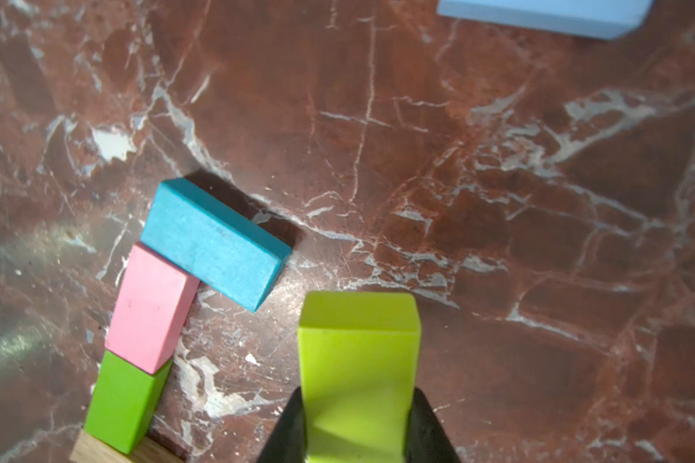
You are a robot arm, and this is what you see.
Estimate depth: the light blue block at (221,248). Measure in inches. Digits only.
5.1
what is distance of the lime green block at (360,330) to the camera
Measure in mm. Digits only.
72
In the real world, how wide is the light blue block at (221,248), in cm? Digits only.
3.2
